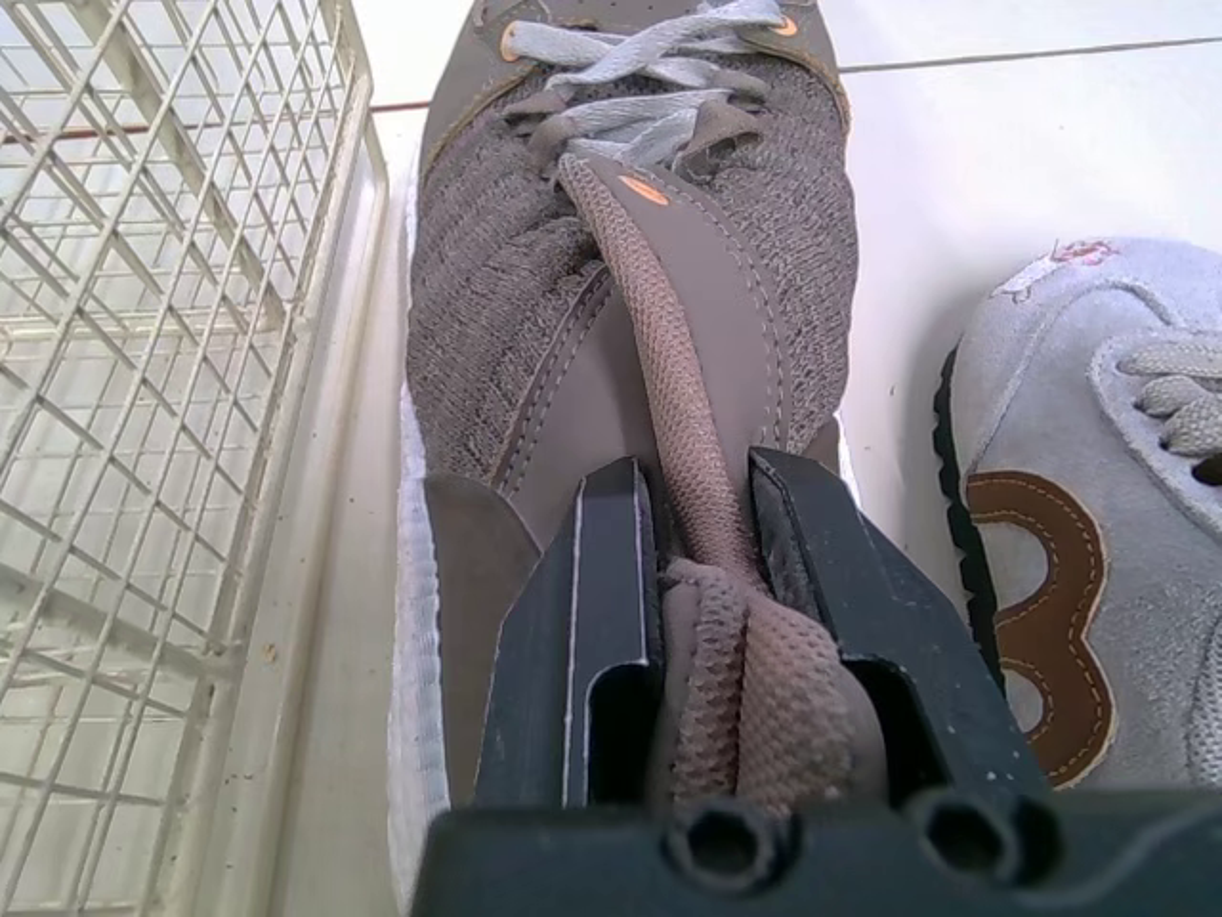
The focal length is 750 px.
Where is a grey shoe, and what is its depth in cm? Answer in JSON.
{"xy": [634, 262], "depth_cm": 10.2}
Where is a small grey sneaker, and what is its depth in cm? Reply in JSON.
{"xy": [1079, 402], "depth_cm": 12.9}
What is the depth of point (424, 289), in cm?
13.6
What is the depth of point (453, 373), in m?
0.12
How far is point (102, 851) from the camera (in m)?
0.13
